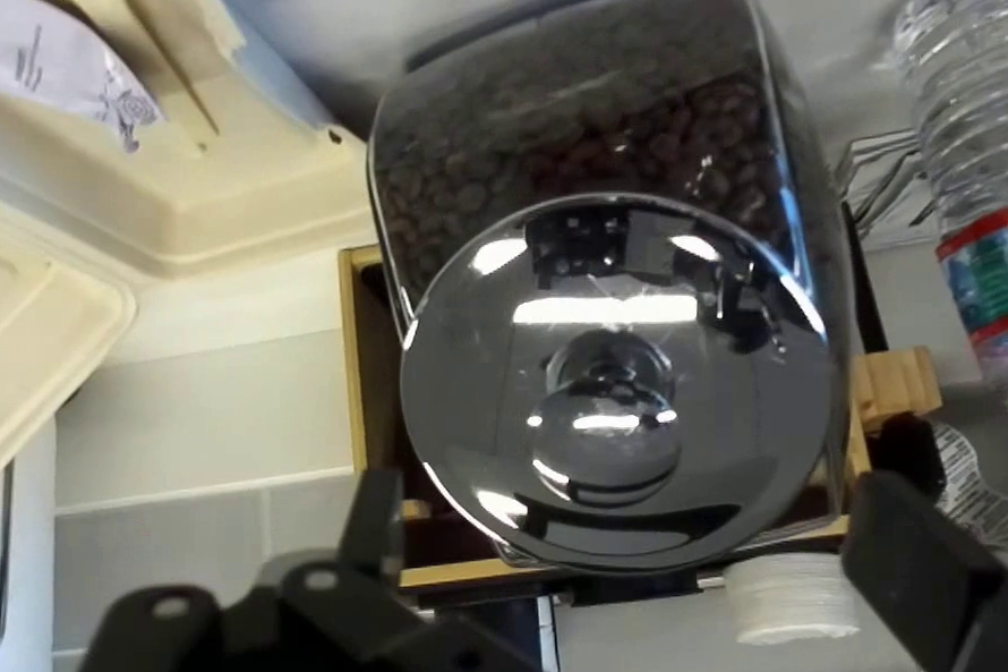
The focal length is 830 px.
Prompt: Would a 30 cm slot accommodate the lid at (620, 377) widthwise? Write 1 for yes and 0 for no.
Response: 1

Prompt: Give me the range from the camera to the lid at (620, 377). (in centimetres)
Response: The camera is separated from the lid at (620, 377) by 24.0 cm.

